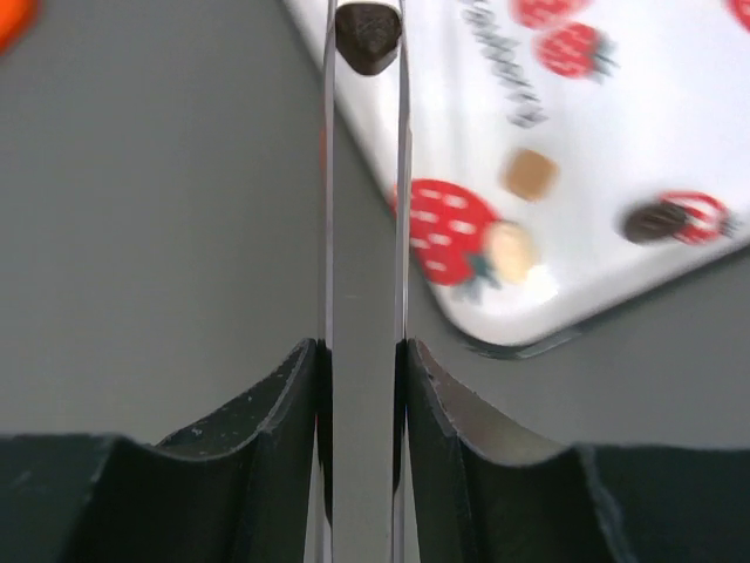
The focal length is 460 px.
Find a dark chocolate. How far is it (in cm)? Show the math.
Pixel: (368, 26)
Opposite edges: (336, 39), (399, 39)
Size in the image = 399 - 336 = 63 px
Physical size ~ 2.3 cm
Depth = focal length * physical size / size in the image = 460 * 2.3 / 63 = 16.8 cm
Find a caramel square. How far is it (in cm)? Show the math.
Pixel: (530, 173)
Opposite edges: (520, 196), (540, 153)
Size in the image = sqrt((540 - 520)**2 + (196 - 153)**2) = 47 px
Physical size ~ 2.8 cm
Depth = focal length * physical size / size in the image = 460 * 2.8 / 47 = 27.4 cm
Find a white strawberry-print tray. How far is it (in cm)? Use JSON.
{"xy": [624, 90], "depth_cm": 26.8}
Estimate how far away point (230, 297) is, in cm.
31.2
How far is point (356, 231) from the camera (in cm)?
29.7
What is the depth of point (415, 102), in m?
0.286
